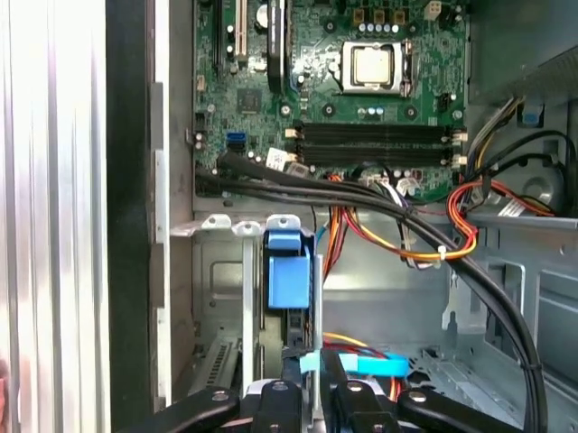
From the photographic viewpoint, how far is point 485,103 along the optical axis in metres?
0.333

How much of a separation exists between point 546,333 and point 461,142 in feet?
0.566

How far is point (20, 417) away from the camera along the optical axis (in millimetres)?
339

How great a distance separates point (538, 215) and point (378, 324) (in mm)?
169

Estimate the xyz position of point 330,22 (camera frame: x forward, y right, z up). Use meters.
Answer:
(0.319, 0.037, 0.179)

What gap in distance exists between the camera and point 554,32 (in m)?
0.231

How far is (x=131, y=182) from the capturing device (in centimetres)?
16.3

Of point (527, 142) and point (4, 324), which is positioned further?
point (4, 324)

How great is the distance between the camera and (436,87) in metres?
0.326

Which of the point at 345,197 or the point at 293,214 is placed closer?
the point at 345,197

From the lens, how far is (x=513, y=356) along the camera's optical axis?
1.042 ft

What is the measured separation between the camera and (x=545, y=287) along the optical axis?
0.286 meters

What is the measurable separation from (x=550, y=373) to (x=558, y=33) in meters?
0.240

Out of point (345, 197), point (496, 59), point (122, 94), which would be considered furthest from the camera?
point (496, 59)

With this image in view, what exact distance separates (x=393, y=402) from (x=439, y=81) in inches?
11.93

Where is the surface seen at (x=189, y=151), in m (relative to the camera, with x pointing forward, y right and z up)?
(0.309, -0.087, 0.060)

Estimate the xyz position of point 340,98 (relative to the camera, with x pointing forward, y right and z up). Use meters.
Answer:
(0.322, 0.046, 0.110)

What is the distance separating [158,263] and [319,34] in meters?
0.256

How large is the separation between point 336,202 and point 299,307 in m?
0.098

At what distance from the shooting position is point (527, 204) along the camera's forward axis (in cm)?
28.7

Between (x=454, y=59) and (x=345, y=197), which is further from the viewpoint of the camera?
(x=454, y=59)

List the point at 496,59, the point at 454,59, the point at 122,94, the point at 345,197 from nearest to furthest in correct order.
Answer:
the point at 122,94 < the point at 345,197 < the point at 496,59 < the point at 454,59

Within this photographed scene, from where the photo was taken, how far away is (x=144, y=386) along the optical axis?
0.167 m
